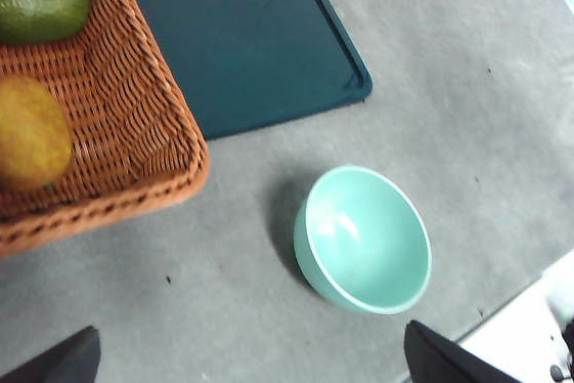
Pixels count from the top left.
Is the basket at pixel column 139, row 101 sitting left or right of the fingertips?
Options: right | left
left
How far ahead of the fingertips, along the approach axis, is the basket at pixel column 139, row 101?
Options: 24 centimeters | 15 centimeters
24 centimeters
